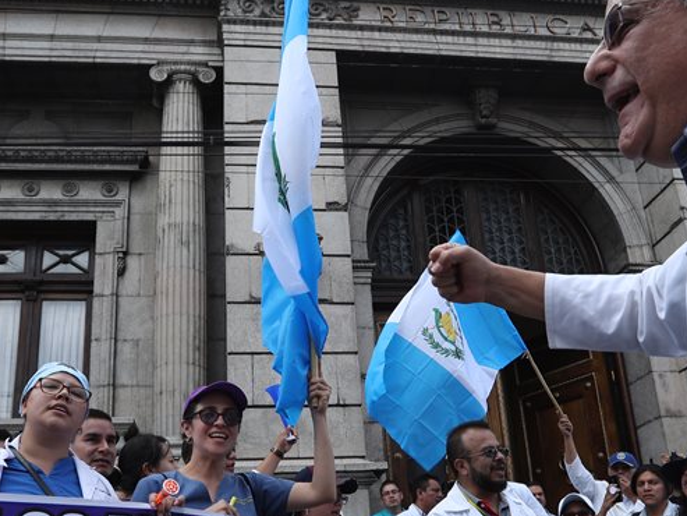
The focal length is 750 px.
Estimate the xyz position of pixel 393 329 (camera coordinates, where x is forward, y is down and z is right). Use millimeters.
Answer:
(4771, 474, 309)

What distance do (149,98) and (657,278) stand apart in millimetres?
9845

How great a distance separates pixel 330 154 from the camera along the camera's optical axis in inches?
391

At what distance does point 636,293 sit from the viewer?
1.89 meters

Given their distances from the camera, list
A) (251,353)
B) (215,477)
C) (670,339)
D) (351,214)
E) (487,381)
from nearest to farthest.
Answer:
(670,339)
(215,477)
(487,381)
(251,353)
(351,214)

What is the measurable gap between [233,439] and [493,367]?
2007mm

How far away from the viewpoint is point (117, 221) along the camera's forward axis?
10048mm

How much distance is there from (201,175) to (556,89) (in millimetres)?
5554

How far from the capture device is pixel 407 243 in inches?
440

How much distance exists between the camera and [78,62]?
1023 centimetres

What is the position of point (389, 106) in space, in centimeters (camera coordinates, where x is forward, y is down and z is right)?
(1141, -212, 63)

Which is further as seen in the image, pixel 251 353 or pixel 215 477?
pixel 251 353

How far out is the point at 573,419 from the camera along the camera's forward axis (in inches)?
442

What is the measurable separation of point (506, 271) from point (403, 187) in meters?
9.50

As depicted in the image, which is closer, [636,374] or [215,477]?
[215,477]

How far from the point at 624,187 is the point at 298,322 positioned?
28.9ft

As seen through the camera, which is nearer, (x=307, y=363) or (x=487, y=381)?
(x=307, y=363)

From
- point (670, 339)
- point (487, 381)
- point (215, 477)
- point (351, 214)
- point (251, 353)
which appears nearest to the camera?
point (670, 339)

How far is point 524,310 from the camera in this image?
205 cm

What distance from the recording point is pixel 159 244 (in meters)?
9.38

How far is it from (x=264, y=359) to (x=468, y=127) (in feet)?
16.5

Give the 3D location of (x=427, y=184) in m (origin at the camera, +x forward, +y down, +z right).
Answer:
(11.65, -1.03, 1.22)

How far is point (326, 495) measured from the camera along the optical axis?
3720 mm
